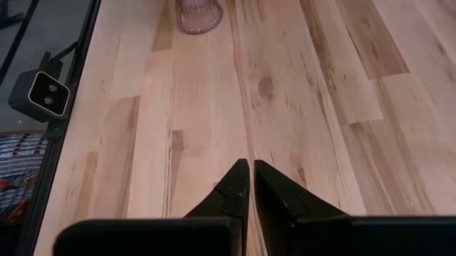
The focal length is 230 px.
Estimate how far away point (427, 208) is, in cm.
19.2
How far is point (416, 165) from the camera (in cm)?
20.7
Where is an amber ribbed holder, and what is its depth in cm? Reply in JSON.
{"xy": [198, 13], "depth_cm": 30.7}
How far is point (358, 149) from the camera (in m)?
0.221
